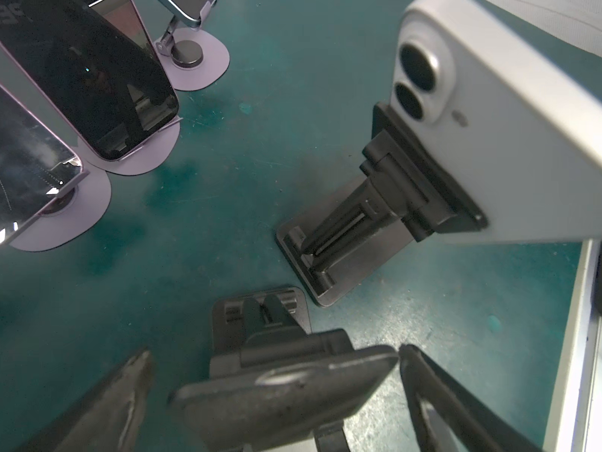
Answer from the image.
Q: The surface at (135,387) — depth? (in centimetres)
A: 7.9 cm
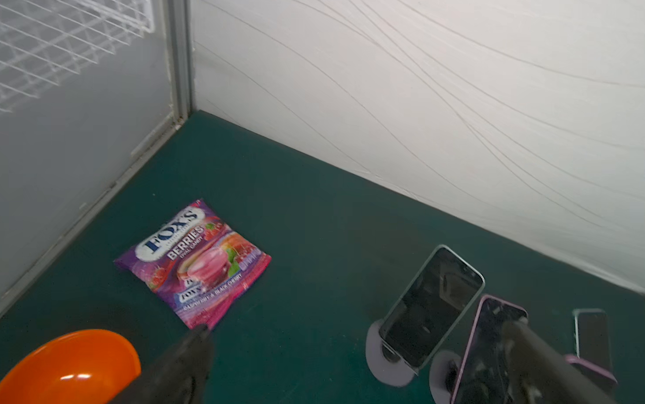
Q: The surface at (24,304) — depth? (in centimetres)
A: 39.9 cm
